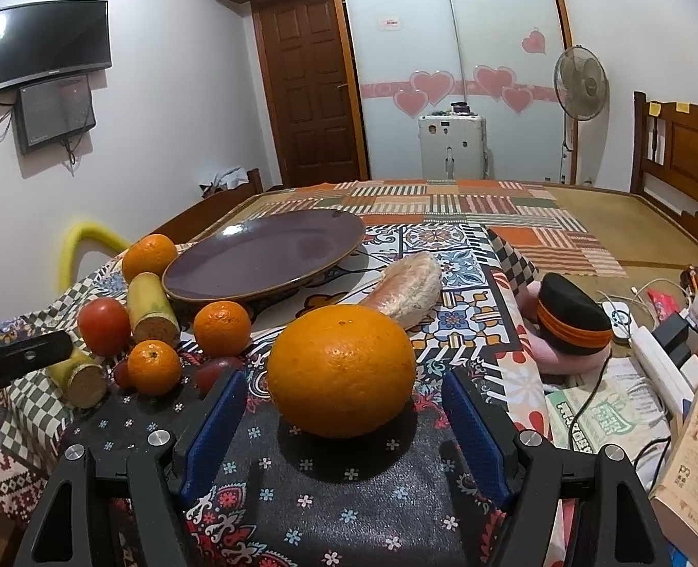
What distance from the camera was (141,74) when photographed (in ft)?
4.002

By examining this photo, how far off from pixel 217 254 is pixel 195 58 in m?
2.243

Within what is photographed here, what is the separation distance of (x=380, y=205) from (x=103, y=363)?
95.0cm

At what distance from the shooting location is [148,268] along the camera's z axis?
272 mm

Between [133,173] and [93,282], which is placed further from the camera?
[133,173]

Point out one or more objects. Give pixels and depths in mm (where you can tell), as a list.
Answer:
- wooden headboard (696, 159)
- plate (263, 257): 298 mm

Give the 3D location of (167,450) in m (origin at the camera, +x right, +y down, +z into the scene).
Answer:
(-0.048, 0.044, 0.065)

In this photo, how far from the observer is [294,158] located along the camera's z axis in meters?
2.783

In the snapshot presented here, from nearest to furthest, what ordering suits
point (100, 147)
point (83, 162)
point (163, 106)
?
point (83, 162) < point (100, 147) < point (163, 106)

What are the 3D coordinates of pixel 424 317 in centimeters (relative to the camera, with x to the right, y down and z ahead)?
(4.8, 2.2, 19.9)

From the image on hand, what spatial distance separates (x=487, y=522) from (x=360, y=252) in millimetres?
246

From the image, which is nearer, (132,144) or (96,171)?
(96,171)

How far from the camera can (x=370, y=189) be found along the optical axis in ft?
3.996

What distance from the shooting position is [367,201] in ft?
3.580

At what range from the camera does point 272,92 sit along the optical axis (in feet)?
8.116

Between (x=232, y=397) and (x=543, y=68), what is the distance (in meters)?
2.368

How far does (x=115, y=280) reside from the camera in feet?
1.153

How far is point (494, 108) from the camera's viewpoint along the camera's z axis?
1.686m
